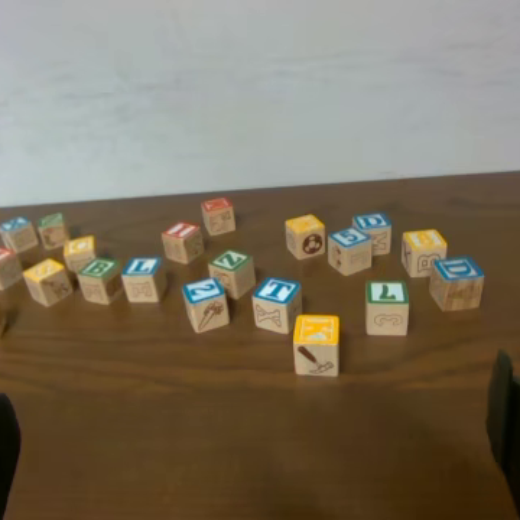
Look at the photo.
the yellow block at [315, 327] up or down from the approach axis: down
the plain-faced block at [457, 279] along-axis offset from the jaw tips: 244 mm
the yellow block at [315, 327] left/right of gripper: right
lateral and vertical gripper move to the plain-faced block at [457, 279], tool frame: 161 mm to the right / 90 mm down
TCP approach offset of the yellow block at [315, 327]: 203 mm
